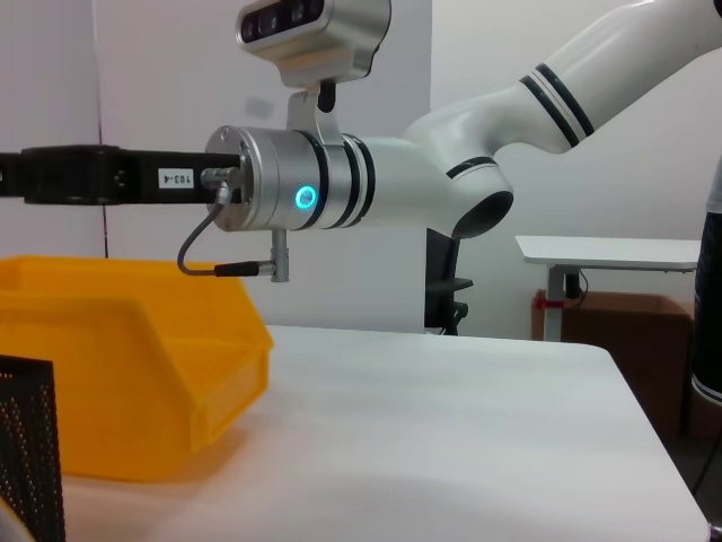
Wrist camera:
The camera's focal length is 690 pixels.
Operator: Which one is closer up, point <642, 501> or point <81, 104>?
Robot: That's point <642, 501>.
Operator: Tell me the distance between the camera and point <68, 390>.
Robot: 423 millimeters or so.
Operator: Of the two, point <554, 298> and point <114, 402>, which is closest to the camera?
Robot: The closer one is point <114, 402>.
Operator: Point <467, 501> — depth?
Robot: It's roughly 411 millimeters from the lens.
Operator: What's the depth to point <174, 433>?
Robot: Maybe 410 millimeters.
Operator: Point <554, 298> and point <68, 390>: distance?
Robot: About 1853 millimeters, straight-line.
